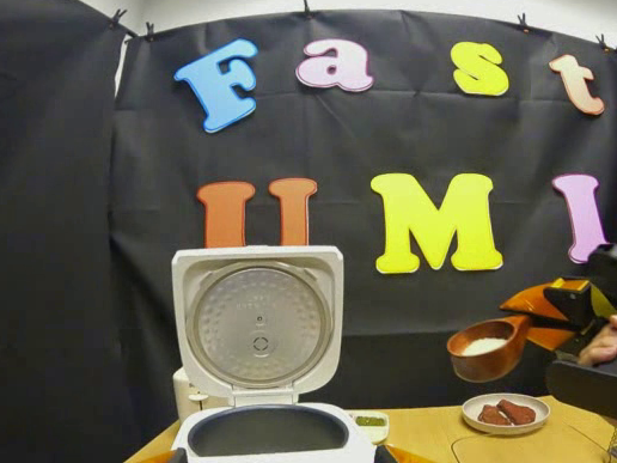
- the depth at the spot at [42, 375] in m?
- It's 0.605 metres away.
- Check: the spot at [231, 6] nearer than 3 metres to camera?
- Yes
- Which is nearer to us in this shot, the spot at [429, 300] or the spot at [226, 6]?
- the spot at [429, 300]
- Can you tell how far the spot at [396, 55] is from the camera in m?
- It's about 0.982 metres away.
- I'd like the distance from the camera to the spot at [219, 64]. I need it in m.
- Its depth is about 1.023 metres.
